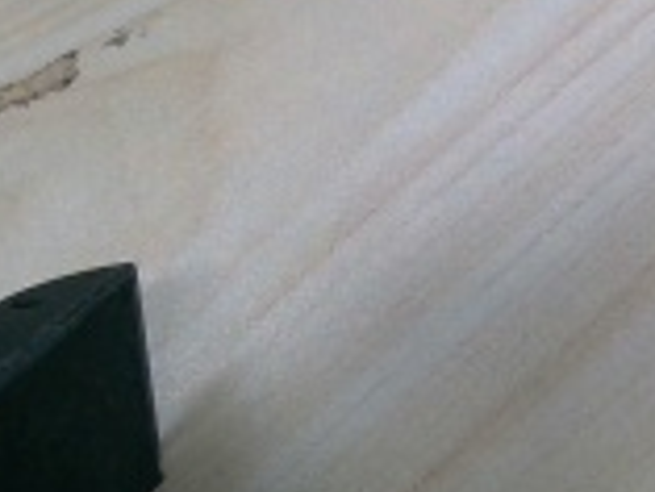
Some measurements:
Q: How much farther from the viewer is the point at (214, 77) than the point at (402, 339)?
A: around 0.8 in
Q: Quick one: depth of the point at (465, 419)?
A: around 3.9 in
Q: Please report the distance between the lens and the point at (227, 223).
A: around 4.5 in
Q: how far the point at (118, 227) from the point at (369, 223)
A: around 1.2 in
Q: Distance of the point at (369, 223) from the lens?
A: around 4.4 in
